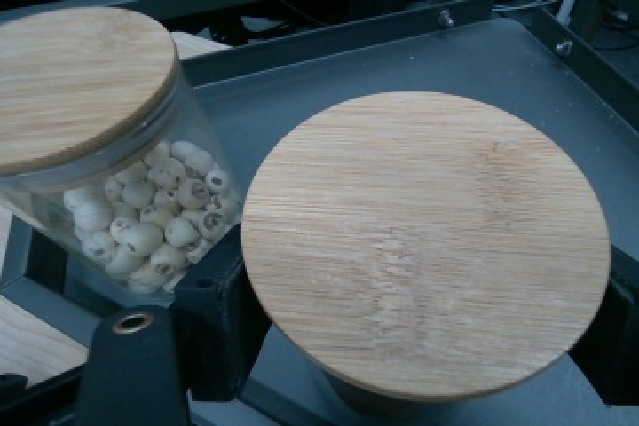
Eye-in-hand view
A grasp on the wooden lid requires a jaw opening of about 62 mm.
